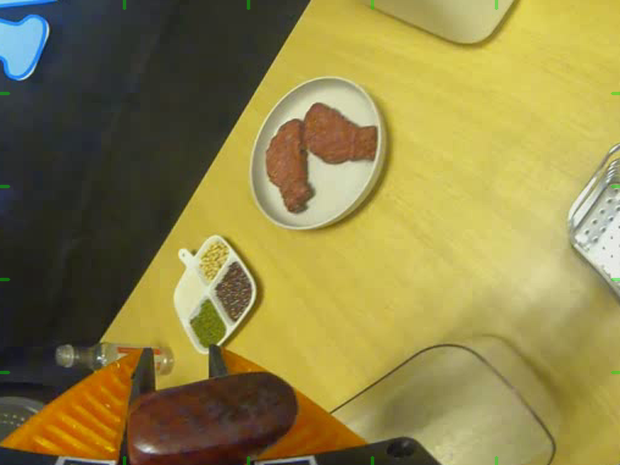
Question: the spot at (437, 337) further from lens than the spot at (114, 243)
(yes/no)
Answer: no

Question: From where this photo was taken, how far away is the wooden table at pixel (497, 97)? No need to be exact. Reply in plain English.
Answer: Measured from the camera, the wooden table at pixel (497, 97) is 332 millimetres away.

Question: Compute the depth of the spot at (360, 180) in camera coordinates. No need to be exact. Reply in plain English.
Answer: From the viewpoint of this photo, the spot at (360, 180) is 422 millimetres away.

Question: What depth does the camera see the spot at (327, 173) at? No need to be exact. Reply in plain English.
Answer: The distance between the lens and the spot at (327, 173) is 454 millimetres.

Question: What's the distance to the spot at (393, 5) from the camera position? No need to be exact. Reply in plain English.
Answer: The spot at (393, 5) is at a depth of 344 millimetres.

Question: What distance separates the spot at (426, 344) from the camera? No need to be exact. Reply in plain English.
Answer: In camera coordinates, the spot at (426, 344) has a depth of 345 millimetres.

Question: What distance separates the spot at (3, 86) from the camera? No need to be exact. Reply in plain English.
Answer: The estimated depth of the spot at (3, 86) from the camera is 391 millimetres.

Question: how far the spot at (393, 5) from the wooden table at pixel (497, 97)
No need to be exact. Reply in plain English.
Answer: Between the spot at (393, 5) and the wooden table at pixel (497, 97), the distance is 149 millimetres.

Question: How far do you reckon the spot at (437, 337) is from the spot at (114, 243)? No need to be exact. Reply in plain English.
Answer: The spot at (437, 337) and the spot at (114, 243) sit about 575 millimetres from each other.

